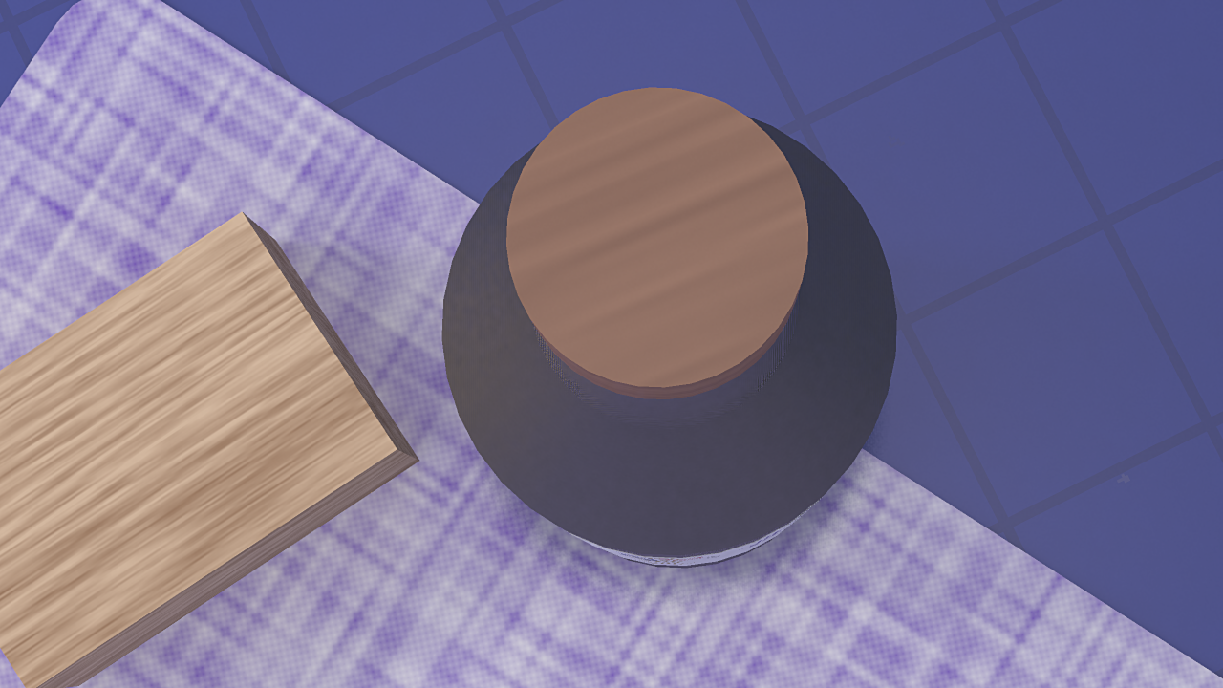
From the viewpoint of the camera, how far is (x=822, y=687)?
50.7cm

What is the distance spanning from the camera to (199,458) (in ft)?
1.562

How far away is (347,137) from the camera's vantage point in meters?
0.519

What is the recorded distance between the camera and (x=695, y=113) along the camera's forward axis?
11.17 inches

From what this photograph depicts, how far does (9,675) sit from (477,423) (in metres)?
0.176

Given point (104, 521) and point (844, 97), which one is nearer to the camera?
point (104, 521)

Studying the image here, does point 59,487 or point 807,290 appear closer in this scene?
point 807,290

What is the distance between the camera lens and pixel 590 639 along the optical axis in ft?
1.671

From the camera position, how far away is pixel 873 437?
1.681ft

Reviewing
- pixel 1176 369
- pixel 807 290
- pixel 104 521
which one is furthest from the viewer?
pixel 1176 369

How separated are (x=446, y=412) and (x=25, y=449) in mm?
78

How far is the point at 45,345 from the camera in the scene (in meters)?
0.479

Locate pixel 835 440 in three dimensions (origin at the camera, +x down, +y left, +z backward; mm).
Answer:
(12, -29, -363)

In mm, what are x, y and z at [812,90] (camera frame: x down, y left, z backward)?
(-46, -37, -518)

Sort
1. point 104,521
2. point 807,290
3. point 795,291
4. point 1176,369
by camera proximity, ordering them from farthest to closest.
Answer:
1. point 1176,369
2. point 104,521
3. point 807,290
4. point 795,291

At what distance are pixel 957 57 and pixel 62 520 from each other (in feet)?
0.590

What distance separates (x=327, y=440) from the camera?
1.560 ft

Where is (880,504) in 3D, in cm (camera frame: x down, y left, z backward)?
(2.9, -4.8, -51.0)

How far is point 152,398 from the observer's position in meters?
0.477

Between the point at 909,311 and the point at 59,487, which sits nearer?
the point at 59,487

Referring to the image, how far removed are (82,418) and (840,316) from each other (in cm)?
17.3

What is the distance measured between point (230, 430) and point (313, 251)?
0.052 metres

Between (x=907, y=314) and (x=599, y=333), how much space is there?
0.783 feet
